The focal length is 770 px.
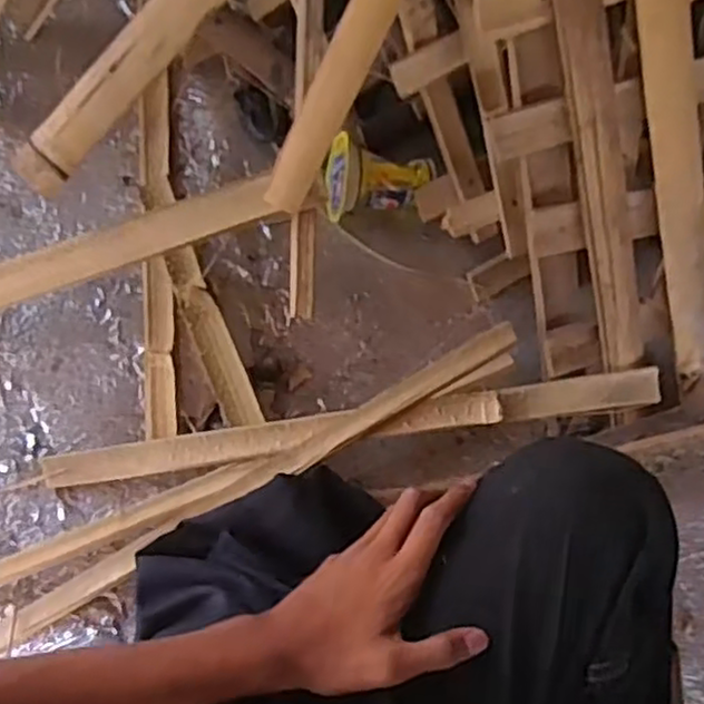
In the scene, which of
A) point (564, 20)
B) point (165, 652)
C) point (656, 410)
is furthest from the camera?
point (656, 410)

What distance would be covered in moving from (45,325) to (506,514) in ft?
1.434

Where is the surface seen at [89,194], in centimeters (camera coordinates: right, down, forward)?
(-23.7, -13.1, 71.9)

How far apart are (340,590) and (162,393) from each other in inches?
10.28

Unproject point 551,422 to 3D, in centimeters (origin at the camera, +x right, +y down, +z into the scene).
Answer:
(17.3, 7.0, 68.8)

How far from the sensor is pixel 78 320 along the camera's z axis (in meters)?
0.689

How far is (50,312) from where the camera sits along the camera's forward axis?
2.266 feet

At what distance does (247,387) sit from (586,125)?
32.5 centimetres

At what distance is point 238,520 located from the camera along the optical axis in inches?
23.54

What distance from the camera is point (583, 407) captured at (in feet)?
2.129

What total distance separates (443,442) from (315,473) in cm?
13.9

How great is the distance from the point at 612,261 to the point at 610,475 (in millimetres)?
215

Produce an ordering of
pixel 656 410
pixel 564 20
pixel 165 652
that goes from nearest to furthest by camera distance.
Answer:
pixel 165 652
pixel 564 20
pixel 656 410

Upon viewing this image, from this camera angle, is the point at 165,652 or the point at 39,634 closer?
the point at 165,652

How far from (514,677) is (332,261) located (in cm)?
39.9

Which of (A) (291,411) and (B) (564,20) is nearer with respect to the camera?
(B) (564,20)

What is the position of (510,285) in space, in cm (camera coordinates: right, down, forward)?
(14.0, -4.9, 72.8)

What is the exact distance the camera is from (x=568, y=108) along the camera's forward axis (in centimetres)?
60.8

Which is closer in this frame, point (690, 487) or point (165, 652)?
point (165, 652)

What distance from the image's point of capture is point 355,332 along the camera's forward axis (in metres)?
0.718

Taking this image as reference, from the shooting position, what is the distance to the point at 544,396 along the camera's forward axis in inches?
25.59

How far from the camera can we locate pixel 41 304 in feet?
2.272

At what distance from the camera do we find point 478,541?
1.639ft
